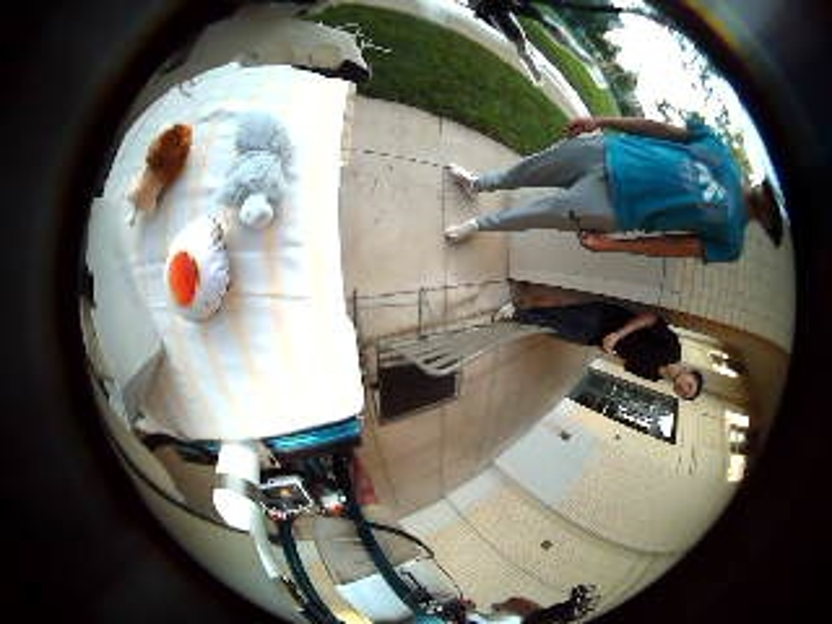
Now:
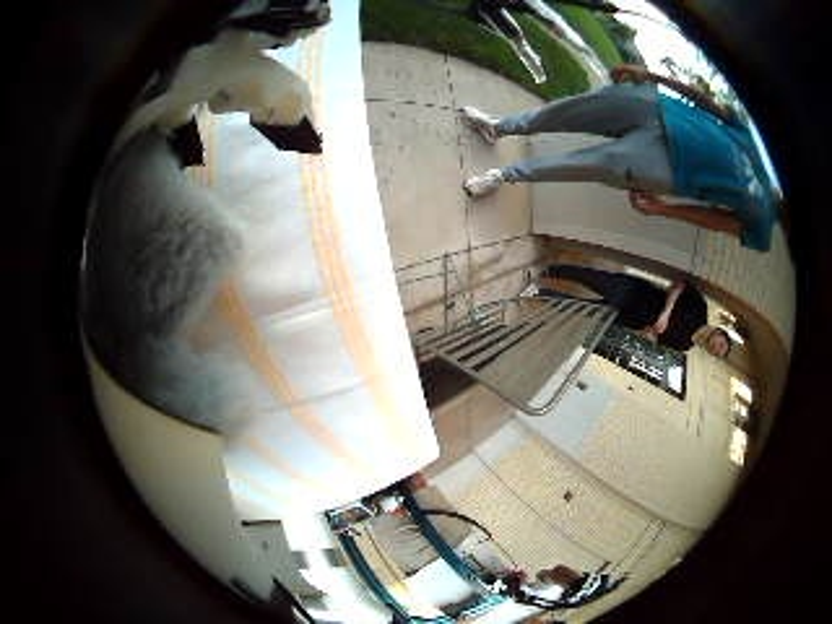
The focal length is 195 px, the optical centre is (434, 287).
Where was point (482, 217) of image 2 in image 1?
[459, 260]
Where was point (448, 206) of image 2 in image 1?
[428, 248]
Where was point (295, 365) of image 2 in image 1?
[286, 275]
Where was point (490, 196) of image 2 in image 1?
[467, 242]
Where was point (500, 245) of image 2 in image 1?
[476, 287]
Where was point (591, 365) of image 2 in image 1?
[574, 414]
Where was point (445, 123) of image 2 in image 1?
[434, 178]
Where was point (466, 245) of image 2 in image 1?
[443, 284]
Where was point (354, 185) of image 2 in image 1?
[331, 206]
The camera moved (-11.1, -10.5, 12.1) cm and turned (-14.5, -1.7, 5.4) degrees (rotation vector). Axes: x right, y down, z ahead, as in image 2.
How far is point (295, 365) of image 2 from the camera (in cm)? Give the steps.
Match in image 1: (286, 275)
Lens distortion: too large to triangulate
Estimated depth ≈ 10.4 cm
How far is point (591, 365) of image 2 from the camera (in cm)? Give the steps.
Match in image 1: (574, 414)
Lens distortion: too large to triangulate
Estimated depth ≈ 300.8 cm
